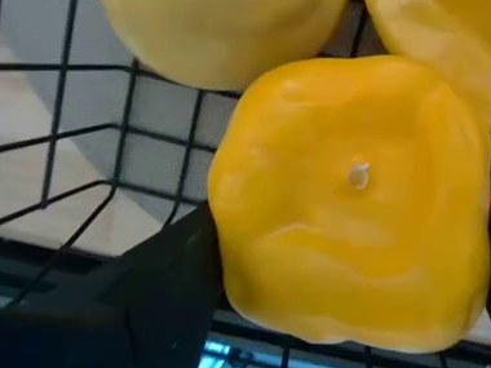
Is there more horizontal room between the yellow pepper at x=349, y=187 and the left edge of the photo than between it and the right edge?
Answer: Yes
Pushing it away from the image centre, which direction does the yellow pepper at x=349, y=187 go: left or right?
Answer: Right
